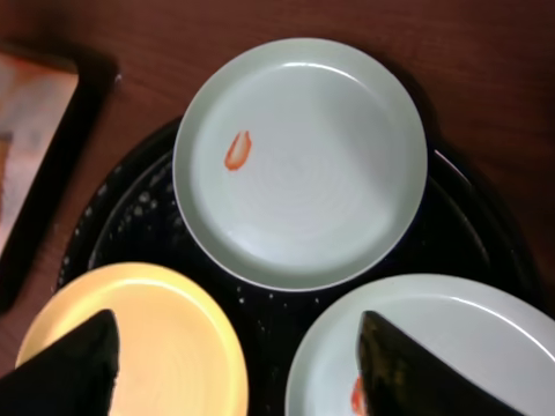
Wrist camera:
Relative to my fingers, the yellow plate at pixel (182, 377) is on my left.
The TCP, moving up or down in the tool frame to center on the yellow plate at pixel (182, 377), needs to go 17.1 cm down.
